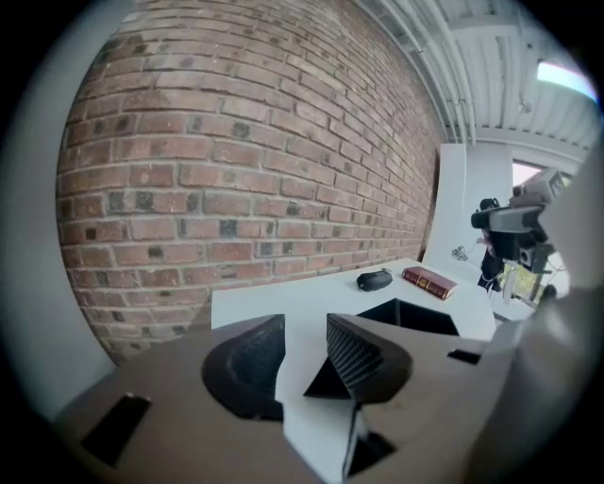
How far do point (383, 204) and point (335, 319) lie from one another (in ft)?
2.320

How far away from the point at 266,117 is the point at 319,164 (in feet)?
0.654

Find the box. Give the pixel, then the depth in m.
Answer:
(408,315), 0.227 m

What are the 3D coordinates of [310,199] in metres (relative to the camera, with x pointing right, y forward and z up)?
(0.023, 0.424, 0.131)

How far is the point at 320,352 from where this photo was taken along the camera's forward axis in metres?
0.221

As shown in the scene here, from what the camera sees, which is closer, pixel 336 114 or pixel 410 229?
pixel 336 114

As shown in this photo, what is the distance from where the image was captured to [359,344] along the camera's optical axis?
0.069 meters

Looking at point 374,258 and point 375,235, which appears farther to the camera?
point 374,258

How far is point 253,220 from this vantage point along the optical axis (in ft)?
1.152

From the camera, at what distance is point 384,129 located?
51.4 centimetres

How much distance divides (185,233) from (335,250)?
48.3 centimetres

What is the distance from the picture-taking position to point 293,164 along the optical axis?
361mm

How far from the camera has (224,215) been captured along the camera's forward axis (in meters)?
0.310

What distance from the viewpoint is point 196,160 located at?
0.242 metres

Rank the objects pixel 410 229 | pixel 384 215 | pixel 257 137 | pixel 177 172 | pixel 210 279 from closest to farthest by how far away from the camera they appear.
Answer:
pixel 177 172
pixel 257 137
pixel 210 279
pixel 384 215
pixel 410 229

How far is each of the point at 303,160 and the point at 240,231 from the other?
26.4 centimetres

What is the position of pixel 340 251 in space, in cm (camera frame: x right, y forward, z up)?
(14.7, 55.8, -3.8)

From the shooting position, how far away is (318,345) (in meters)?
0.235
